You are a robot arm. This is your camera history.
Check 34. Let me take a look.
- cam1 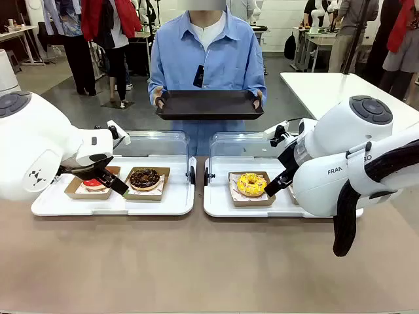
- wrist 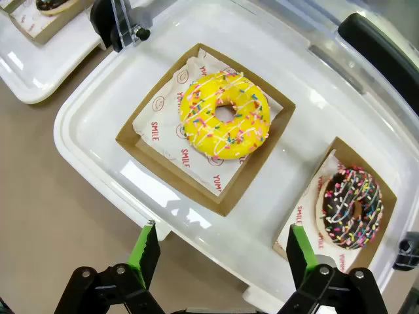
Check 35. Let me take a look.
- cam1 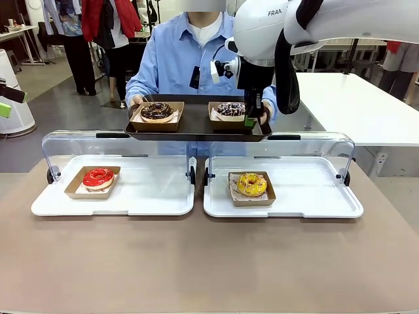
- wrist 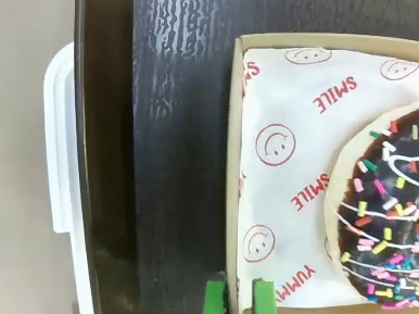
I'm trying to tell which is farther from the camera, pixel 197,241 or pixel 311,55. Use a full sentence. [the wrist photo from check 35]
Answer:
Of the pair pixel 197,241 and pixel 311,55, the one farther out is pixel 197,241.
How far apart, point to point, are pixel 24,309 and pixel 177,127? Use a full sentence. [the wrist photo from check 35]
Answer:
Pixel 177,127 lies at a distance from pixel 24,309 of about 357 millimeters.
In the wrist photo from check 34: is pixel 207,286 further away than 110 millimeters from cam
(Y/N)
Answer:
Y
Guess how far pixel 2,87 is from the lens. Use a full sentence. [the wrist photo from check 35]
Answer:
Pixel 2,87 sits 346 millimeters from the camera.
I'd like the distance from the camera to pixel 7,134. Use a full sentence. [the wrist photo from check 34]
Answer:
The camera is separated from pixel 7,134 by 235 millimeters.
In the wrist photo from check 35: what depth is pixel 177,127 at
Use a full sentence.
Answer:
The scene depth at pixel 177,127 is 166 millimeters.
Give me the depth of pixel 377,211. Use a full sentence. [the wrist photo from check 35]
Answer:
As far as I can tell, pixel 377,211 is 133 millimeters from the camera.
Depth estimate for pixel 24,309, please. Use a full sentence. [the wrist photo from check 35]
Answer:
Looking through the camera, pixel 24,309 is about 395 millimeters away.
